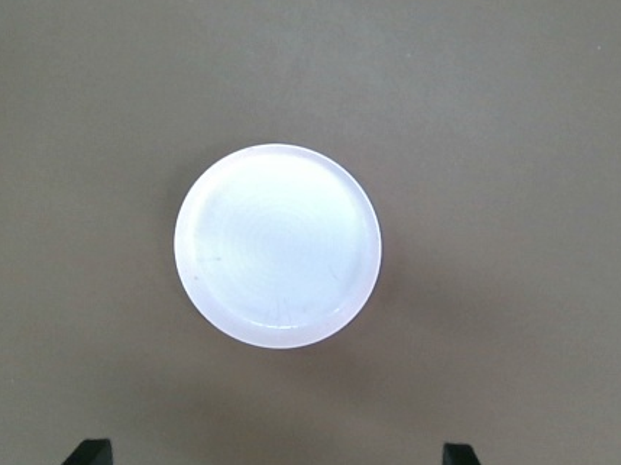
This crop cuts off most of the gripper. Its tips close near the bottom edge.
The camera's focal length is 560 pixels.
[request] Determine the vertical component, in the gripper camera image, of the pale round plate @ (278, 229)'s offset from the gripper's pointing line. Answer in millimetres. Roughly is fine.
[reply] Up: 40 millimeters.
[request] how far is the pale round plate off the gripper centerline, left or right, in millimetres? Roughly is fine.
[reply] Left: 23 millimeters.
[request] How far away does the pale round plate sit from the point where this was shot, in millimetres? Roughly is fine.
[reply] 511 millimeters.
